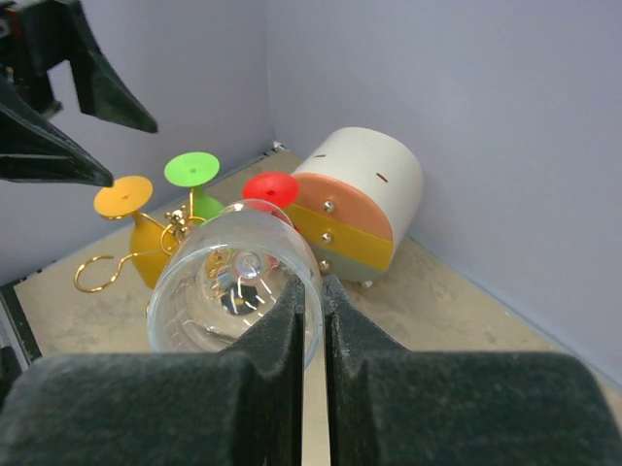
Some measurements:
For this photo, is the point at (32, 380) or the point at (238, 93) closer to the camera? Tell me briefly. The point at (32, 380) is the nearer one.
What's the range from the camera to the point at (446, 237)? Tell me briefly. I'd say 0.797 m.
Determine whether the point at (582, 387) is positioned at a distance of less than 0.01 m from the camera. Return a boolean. False
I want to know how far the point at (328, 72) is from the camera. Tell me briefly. Somewhere near 0.810 m.
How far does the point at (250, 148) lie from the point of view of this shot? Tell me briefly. Estimated at 1.071 m.
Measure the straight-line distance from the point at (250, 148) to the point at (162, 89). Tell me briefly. Looks like 0.310 m.
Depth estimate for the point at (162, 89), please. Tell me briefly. Roughly 0.800 m.
